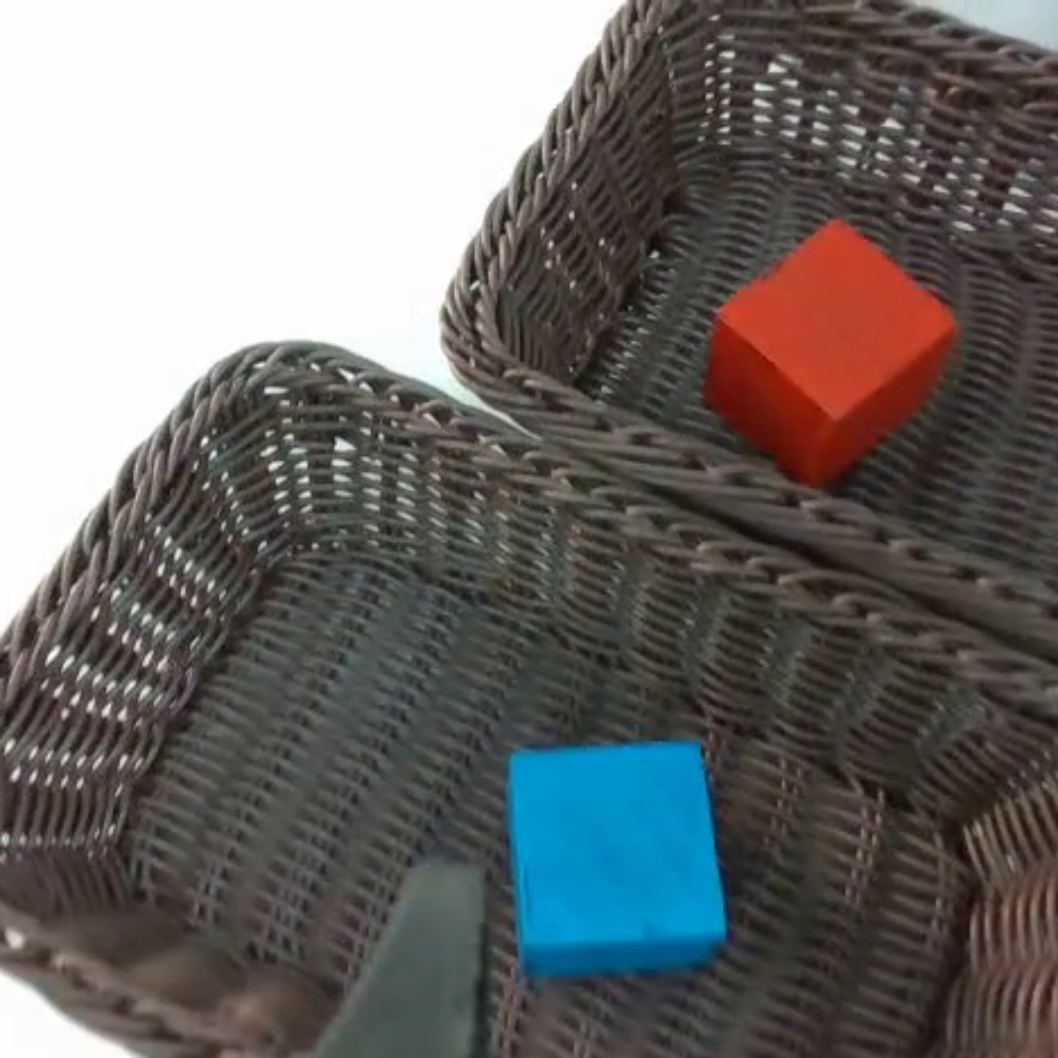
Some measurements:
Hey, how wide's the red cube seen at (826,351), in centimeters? about 6.4 cm
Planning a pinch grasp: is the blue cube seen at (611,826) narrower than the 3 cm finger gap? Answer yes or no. no
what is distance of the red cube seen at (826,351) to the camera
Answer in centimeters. about 38.9 cm
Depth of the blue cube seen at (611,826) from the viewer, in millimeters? about 341 mm
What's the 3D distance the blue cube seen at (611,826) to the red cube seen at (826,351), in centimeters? about 15.0 cm
